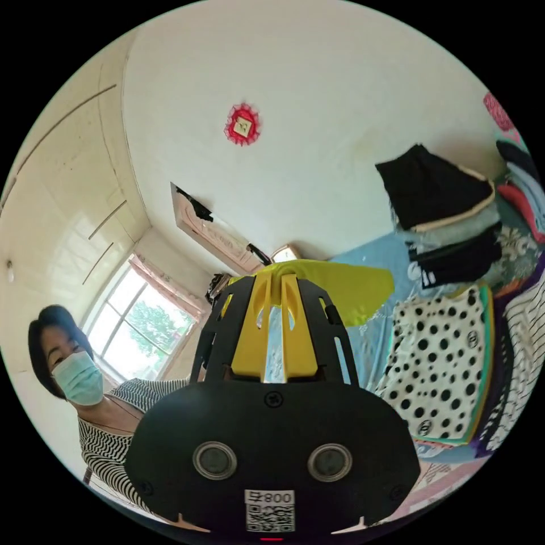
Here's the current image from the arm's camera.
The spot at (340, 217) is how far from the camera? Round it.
102 cm.

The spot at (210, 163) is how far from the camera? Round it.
114 cm.

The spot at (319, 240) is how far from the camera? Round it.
130 cm.

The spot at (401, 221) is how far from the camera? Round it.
41 cm.

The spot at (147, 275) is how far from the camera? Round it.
304 cm.

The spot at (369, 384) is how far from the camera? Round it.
45 cm.

